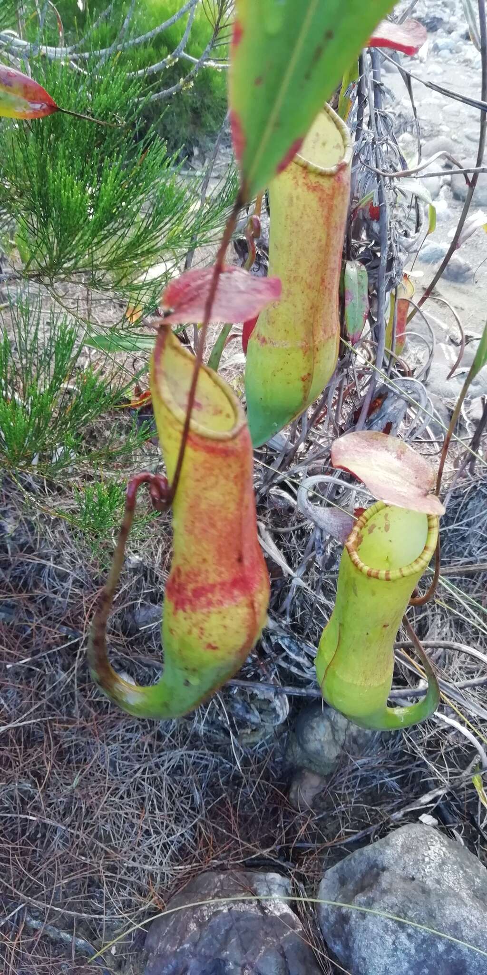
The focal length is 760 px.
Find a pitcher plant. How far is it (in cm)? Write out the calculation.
Pixel: (199, 545)
Edge pixels: (185, 712), (209, 370)
Size in pixels = √((209 - 185)² + (712 - 370)²) = 343 px
Real size ≈ 13.6 cm
Distance from the camera = focal length · real size / size in pixels = 760 · 13.6 / 343 = 30.1 cm
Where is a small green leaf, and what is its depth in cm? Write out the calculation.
Pixel: (355, 298)
Edge pixels: (354, 344), (355, 260)
Size in pixels = √((355 - 354)² + (344 - 260)²) = 84 px
Real size ≈ 5.1 cm
Distance from the camera = focal length · real size / size in pixels = 760 · 5.1 / 84 = 46.1 cm
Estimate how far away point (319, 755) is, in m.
0.606
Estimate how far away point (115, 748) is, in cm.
57.8
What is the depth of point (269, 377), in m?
0.359
